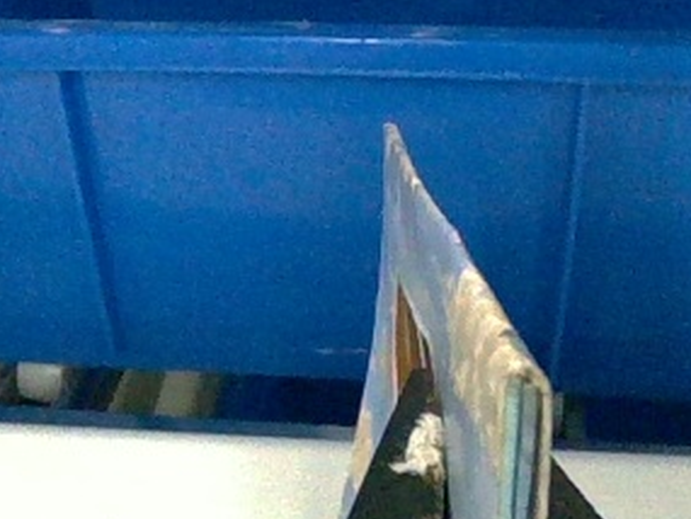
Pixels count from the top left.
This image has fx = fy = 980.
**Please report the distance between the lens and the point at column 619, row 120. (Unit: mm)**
342 millimeters

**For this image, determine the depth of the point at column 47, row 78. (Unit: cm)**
35.9 centimeters

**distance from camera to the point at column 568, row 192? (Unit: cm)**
36.3 centimeters

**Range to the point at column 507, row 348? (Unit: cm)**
7.4 centimeters

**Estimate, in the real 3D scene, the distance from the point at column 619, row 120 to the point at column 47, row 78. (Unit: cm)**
20.8 centimeters

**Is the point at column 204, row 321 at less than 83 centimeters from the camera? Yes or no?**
Yes

